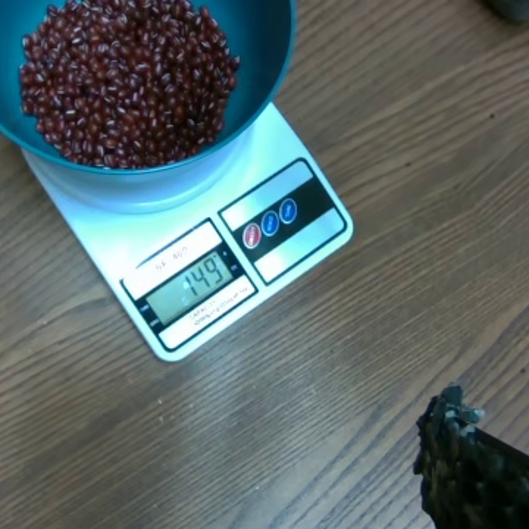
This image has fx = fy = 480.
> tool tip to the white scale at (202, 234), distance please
The gap is 20.5 centimetres.
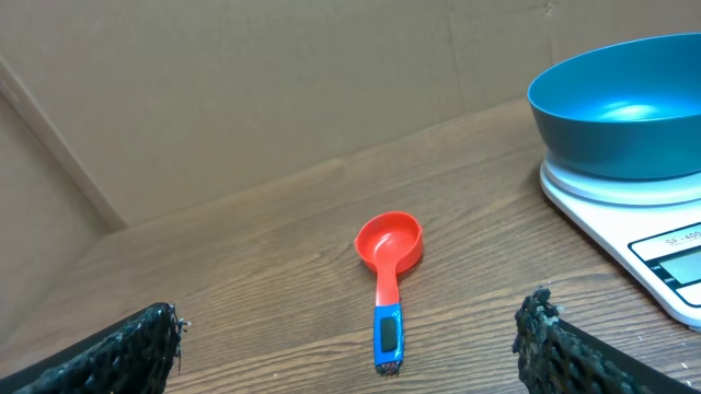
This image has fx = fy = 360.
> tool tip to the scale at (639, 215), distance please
The gap is 28.0 centimetres.
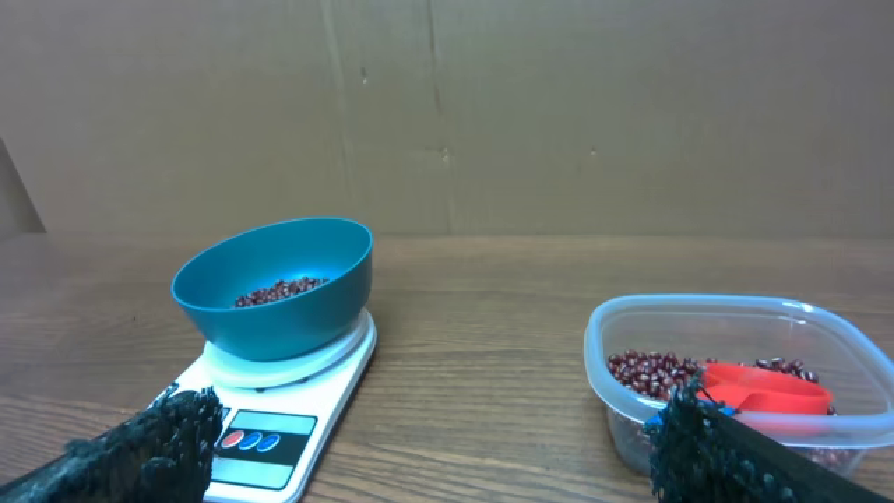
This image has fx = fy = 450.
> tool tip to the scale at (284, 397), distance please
The gap is 28.7 centimetres.
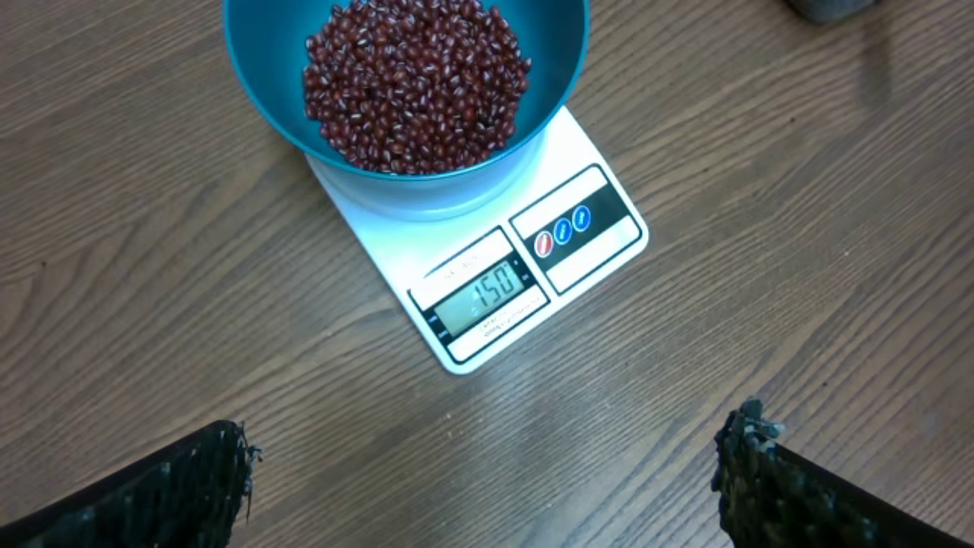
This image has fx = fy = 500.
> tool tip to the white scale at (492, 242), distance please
The gap is 20.5 centimetres.
